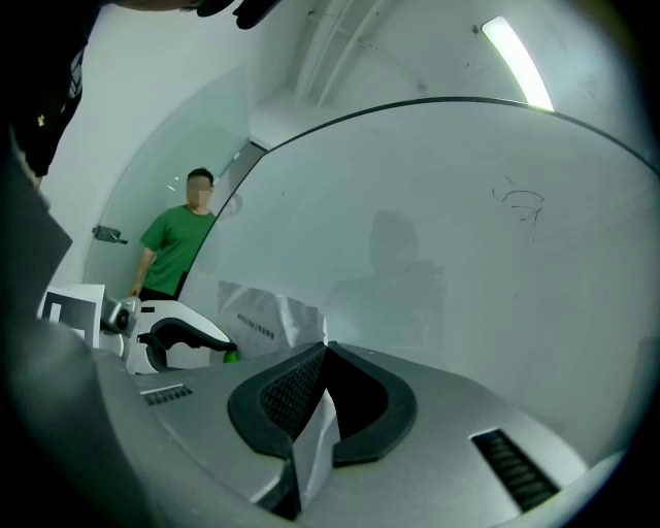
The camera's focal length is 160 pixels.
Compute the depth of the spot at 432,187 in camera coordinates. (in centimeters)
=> 11.1 centimeters
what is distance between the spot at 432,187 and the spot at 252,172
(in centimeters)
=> 57.2 centimeters
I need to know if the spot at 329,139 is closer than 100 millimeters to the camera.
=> no
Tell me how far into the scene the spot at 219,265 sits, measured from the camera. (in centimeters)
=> 27.4 centimeters
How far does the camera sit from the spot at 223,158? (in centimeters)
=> 111.9 centimeters
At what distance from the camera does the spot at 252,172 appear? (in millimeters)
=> 473 millimeters
